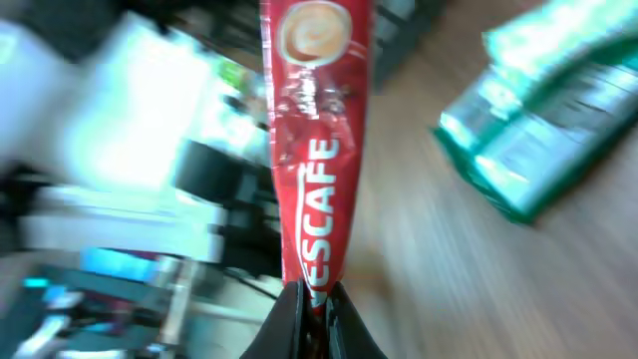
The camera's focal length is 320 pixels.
please estimate depth for the surface at (624, 182)
[centimeters] No need to be exact. Tell me briefly.

The camera is 20 centimeters from the surface at (624, 182).

Can you tell if the surface at (559, 218) is more than 39 centimeters away from the camera? Answer yes or no.

No

Does the surface at (298, 188) sit beyond the 10 centimeters mark from the camera? Answer yes or no.

No

What's the range from the camera to the surface at (430, 211)? [centimeters] No need to be exact. Tell me briefly.

About 33 centimeters from the camera.

How much distance lies between the surface at (430, 211) and the surface at (298, 188), point to point? [centimeters] No need to be exact. Tell me briefly.

About 28 centimeters apart.

Is the surface at (199, 234) further away from the camera than the surface at (452, 270)? Answer yes or no.

Yes

